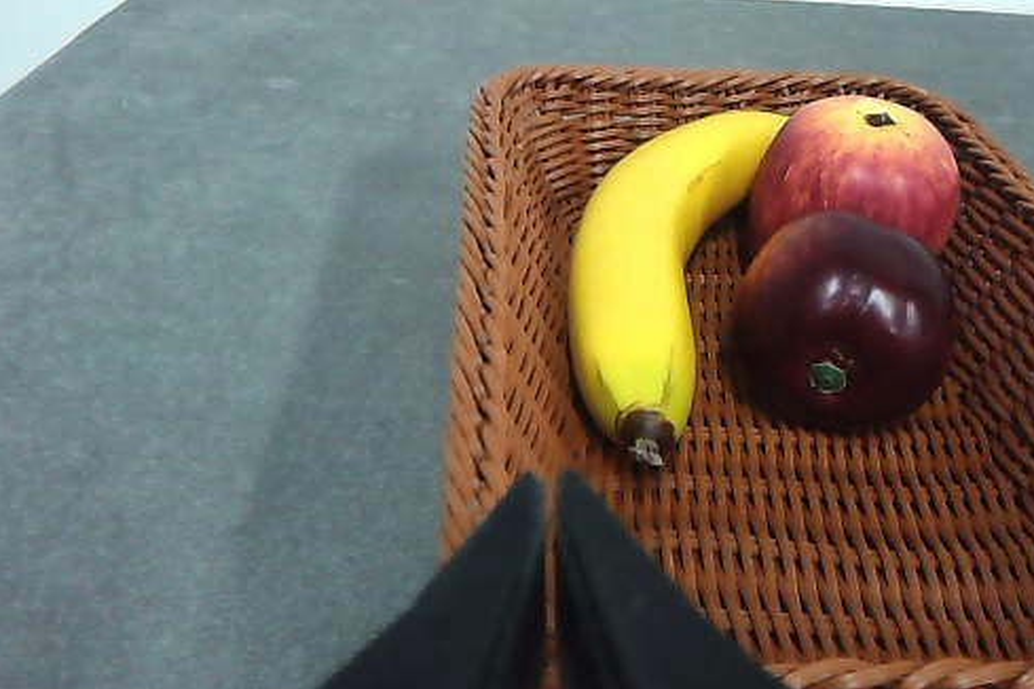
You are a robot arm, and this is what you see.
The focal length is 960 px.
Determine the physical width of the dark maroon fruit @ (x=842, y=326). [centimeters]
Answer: About 6.1 cm.
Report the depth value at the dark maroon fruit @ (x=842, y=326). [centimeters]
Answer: About 27.0 cm.
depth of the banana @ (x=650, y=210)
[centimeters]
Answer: 31.9 cm or so.
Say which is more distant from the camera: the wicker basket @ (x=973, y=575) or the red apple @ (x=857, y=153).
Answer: The red apple, it's more distant.
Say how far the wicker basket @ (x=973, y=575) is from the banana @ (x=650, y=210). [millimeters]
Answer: They're about 143 mm apart.
